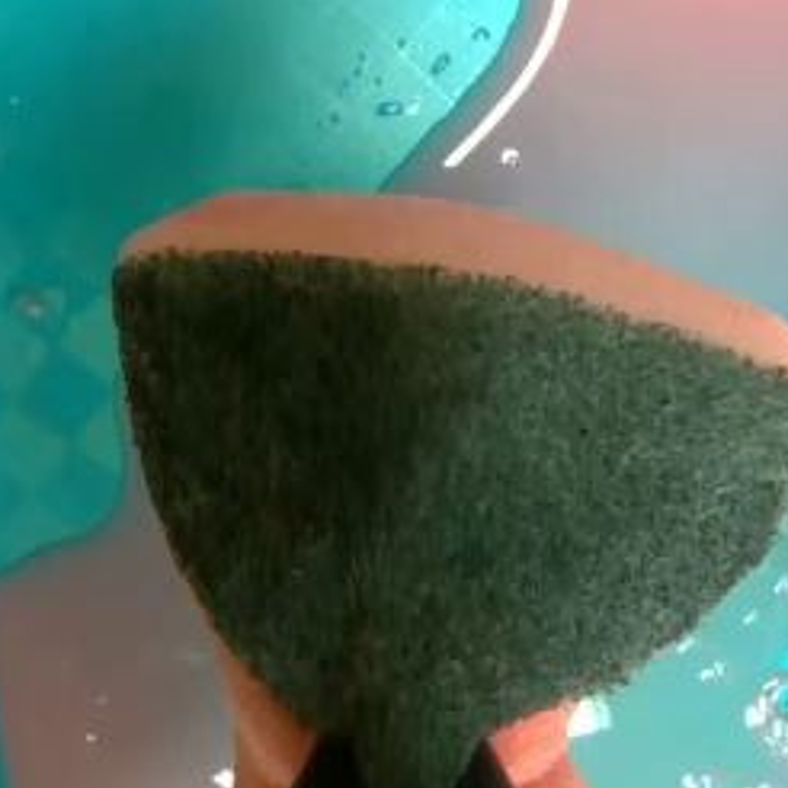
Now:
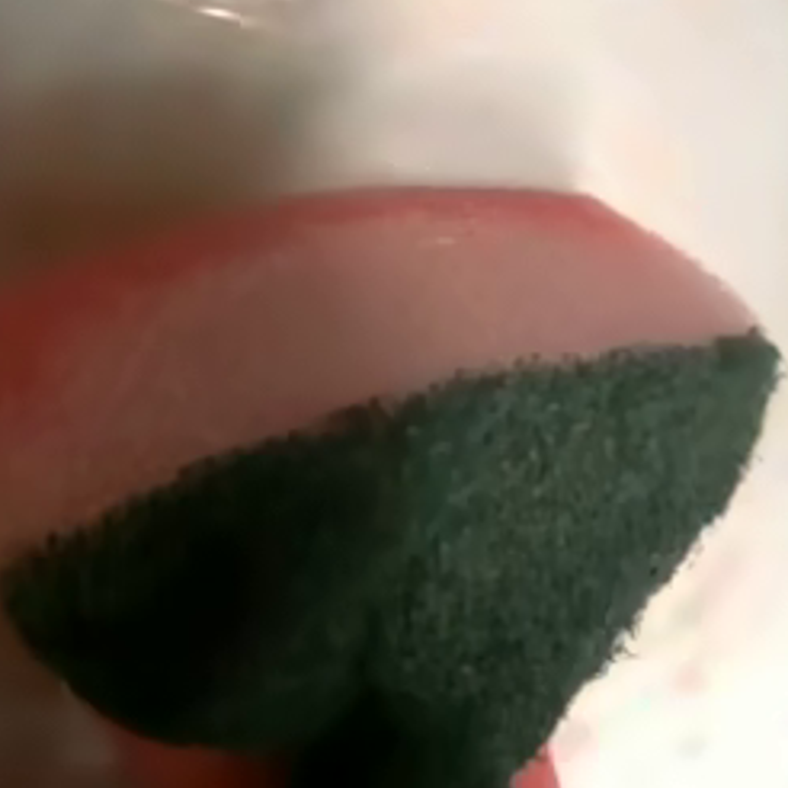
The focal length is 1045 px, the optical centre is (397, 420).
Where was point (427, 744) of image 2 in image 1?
moved
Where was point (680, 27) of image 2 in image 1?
out of view
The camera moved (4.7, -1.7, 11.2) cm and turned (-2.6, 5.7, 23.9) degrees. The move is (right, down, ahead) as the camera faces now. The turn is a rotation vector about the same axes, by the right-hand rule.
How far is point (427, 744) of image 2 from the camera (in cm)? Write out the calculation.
Match in image 1: it moved, so can't triangulate
Depth ≈ 7.6 cm
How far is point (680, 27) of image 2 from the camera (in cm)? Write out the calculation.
Match in image 1: out of view, so can't triangulate
Depth ≈ 9.2 cm
